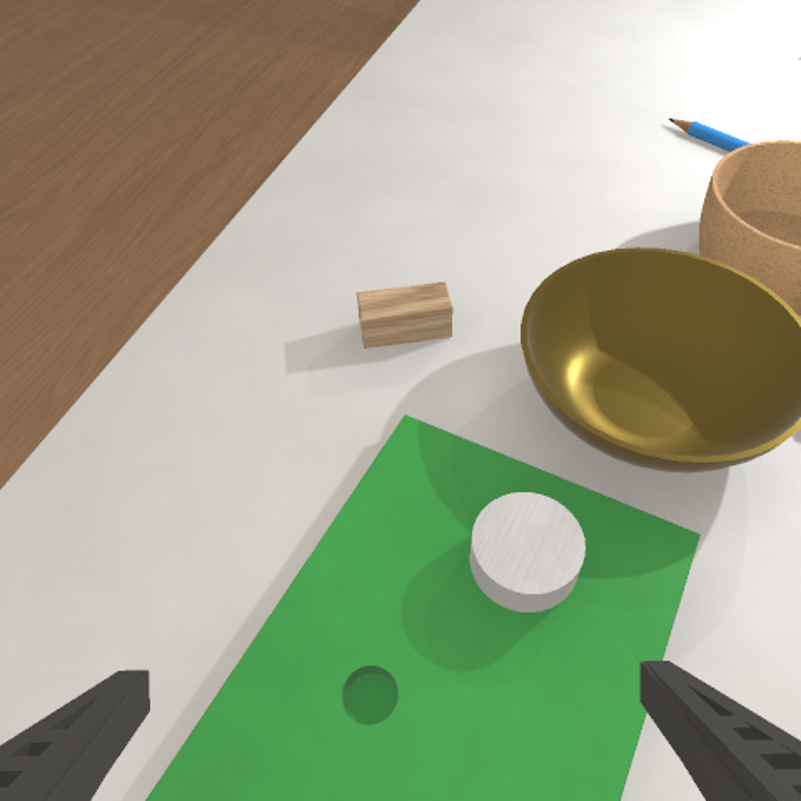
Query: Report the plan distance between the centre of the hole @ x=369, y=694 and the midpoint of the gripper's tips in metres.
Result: 0.047 meters
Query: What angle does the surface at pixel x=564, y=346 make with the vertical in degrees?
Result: 48°
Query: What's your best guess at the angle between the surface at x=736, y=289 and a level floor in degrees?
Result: 73°
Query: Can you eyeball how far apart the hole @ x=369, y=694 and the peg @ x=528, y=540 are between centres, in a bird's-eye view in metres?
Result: 0.084 meters
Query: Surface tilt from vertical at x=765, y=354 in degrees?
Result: 35°
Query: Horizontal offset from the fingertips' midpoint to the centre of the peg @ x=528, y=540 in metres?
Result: 0.108 meters
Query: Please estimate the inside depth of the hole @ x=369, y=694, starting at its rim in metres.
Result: 0.009 meters
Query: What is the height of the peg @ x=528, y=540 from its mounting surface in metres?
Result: 0.018 meters
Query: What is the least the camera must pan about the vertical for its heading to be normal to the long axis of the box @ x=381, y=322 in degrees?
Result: 9°
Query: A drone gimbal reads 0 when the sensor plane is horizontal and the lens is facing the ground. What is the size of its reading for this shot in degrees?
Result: 39°
